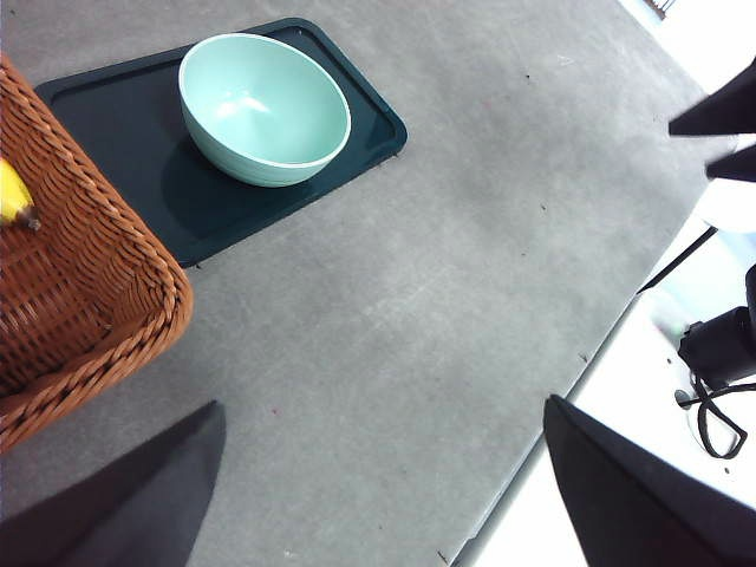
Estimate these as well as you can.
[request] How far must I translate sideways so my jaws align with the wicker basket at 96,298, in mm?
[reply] Left by 171 mm.
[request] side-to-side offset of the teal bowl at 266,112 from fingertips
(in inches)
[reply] Left by 3.9 in.
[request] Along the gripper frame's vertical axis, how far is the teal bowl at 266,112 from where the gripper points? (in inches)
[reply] Up by 1.9 in.
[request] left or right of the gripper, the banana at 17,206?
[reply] Left.
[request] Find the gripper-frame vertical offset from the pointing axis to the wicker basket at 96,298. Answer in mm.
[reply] Down by 47 mm.
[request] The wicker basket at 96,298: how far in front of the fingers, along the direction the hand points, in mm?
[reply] 187 mm.
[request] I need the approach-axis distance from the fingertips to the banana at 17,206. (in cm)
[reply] 17.9 cm.
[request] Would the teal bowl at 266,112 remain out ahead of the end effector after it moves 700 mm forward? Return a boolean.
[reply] False
